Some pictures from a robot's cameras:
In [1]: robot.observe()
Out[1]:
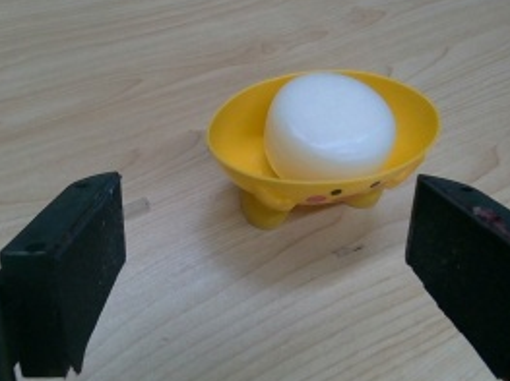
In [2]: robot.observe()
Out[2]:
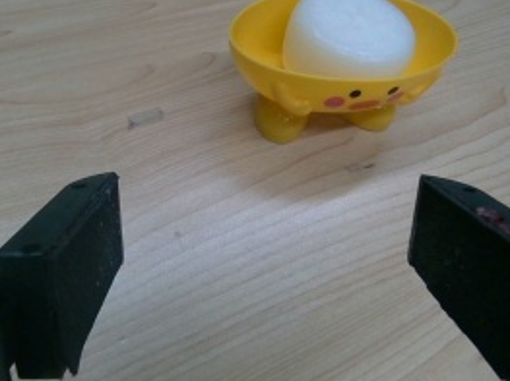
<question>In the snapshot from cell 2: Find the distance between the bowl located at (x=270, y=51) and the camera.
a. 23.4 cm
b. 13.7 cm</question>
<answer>a</answer>
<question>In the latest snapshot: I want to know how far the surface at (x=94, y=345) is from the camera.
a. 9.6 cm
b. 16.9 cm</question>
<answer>b</answer>
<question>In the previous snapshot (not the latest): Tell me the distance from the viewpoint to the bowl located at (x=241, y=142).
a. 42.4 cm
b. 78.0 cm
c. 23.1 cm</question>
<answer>c</answer>
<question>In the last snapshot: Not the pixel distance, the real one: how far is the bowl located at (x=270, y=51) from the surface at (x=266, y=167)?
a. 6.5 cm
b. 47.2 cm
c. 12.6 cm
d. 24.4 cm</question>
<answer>a</answer>
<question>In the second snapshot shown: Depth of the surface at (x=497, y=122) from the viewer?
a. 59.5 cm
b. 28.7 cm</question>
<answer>b</answer>
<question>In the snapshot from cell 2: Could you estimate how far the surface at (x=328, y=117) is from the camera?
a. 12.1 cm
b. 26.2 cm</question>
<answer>b</answer>
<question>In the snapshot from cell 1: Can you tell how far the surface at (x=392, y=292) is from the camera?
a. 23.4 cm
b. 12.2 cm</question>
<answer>a</answer>
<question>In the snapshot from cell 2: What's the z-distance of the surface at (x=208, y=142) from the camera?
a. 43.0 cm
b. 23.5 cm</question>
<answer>b</answer>
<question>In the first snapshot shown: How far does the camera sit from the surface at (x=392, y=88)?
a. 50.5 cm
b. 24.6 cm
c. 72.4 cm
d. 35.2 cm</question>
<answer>b</answer>
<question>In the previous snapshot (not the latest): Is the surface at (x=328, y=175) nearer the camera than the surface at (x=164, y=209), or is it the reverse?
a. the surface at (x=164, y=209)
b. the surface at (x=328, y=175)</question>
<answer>b</answer>
